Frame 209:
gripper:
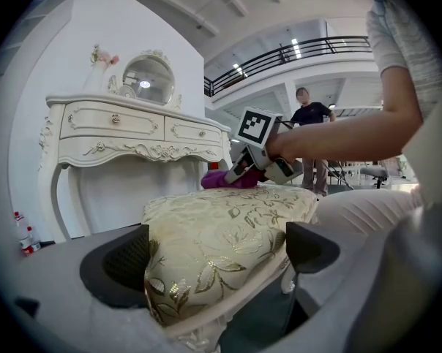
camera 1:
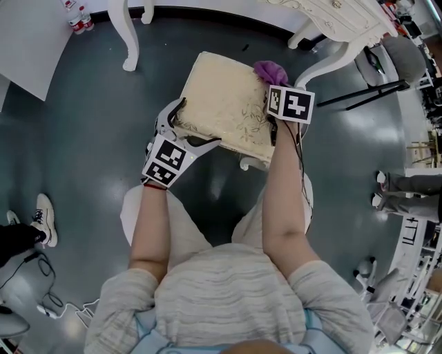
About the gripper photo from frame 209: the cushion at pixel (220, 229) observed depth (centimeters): 10.1
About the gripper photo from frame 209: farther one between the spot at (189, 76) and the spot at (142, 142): spot at (189, 76)
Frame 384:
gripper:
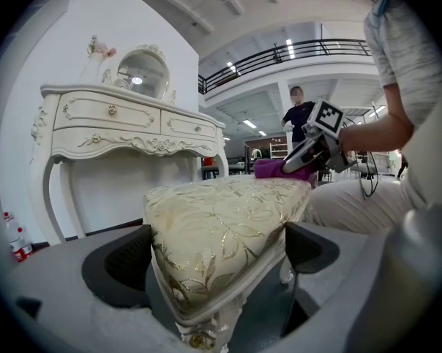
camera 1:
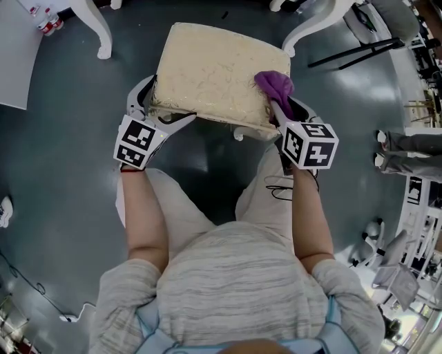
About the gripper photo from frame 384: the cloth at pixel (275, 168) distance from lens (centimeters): 24.9
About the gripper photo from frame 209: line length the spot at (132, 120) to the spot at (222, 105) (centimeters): 343.7
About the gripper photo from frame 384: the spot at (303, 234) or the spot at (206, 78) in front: spot at (303, 234)
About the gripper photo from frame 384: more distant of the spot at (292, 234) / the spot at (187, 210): spot at (187, 210)
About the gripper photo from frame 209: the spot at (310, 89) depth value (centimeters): 196.2
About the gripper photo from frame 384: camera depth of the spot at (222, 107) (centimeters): 377.3
